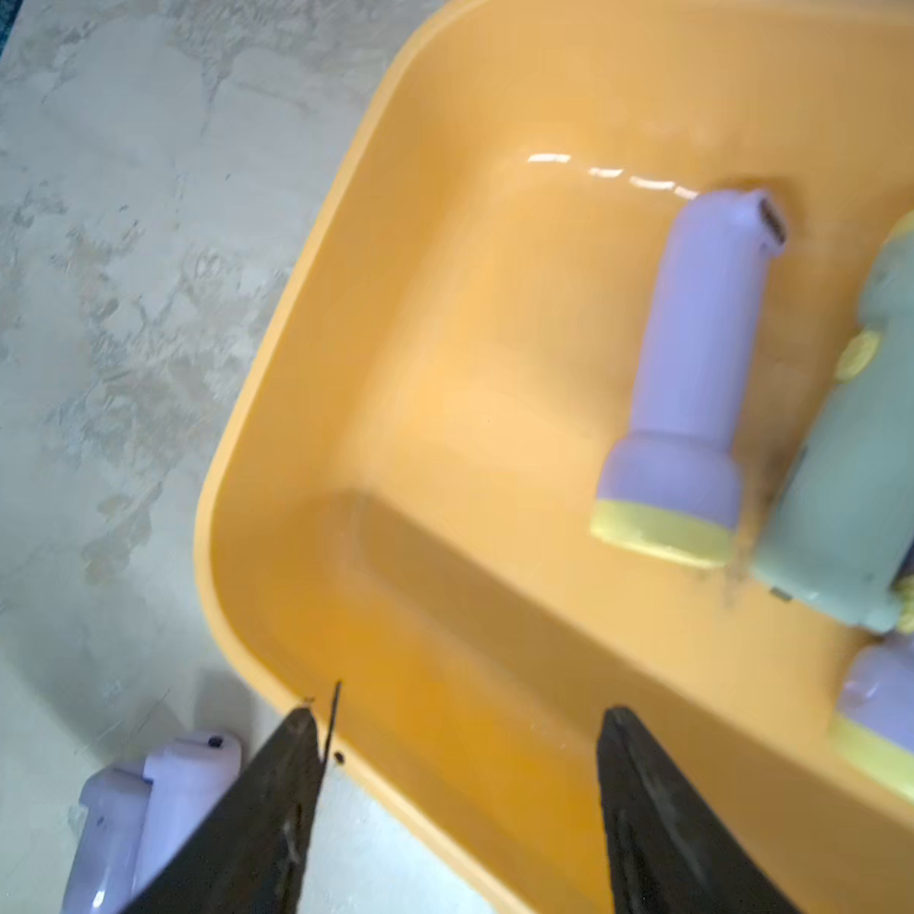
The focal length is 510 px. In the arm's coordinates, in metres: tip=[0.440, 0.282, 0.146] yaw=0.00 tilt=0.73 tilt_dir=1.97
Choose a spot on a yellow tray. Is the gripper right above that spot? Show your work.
Yellow tray: at (449, 394)
Where the gripper would land: (562, 648)
Gap right in the picture ≈ -0.049 m
Gap up in the picture ≈ 0.103 m
Picture right, in the arm's axes = (cos(yaw), sin(yaw)) = (cos(0.00), sin(0.00)) = (1.000, 0.000)
Picture up, in the arm's axes = (-sin(yaw), cos(yaw)) = (0.000, 1.000)
Move = gap right × picture right + gap up × picture up = -0.049 × (1.000, 0.000) + 0.103 × (0.000, 1.000) = (-0.049, 0.103) m
Target = tip + move = (0.440, 0.282) + (-0.049, 0.103) = (0.391, 0.385) m
Distance to move = √((-0.049)² + 0.103²) = 0.114 m
Lined up (within 0.02 m)? 0.114 ≥ 0.02, so no
